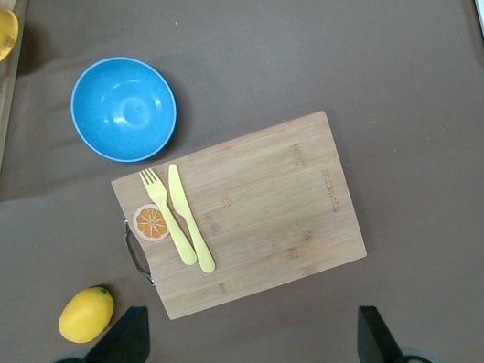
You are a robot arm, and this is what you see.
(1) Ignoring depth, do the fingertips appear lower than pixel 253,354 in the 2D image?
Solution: no
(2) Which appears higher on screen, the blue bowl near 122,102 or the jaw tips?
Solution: the blue bowl near 122,102
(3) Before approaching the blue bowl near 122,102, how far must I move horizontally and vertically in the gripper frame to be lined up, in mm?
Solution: left by 206 mm, then up by 141 mm
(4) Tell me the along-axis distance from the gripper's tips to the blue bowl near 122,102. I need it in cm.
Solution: approximately 34.3 cm
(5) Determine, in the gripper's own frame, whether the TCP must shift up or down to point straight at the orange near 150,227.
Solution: down
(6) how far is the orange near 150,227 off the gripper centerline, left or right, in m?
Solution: left by 0.178 m
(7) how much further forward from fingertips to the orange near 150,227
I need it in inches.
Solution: approximately 14.1 in
